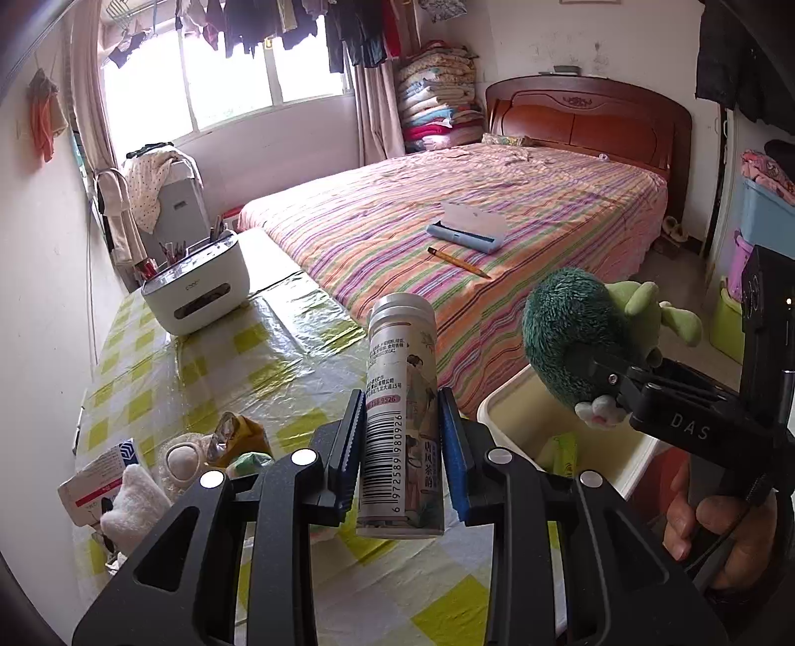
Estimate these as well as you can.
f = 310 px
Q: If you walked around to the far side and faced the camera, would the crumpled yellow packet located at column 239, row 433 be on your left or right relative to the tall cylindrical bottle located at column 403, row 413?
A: right
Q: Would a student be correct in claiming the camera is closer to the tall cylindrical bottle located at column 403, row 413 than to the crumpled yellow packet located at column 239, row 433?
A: yes
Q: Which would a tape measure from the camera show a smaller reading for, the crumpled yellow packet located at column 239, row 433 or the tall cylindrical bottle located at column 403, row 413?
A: the tall cylindrical bottle
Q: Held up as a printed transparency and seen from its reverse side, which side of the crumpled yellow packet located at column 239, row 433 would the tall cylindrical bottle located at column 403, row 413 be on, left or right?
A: left
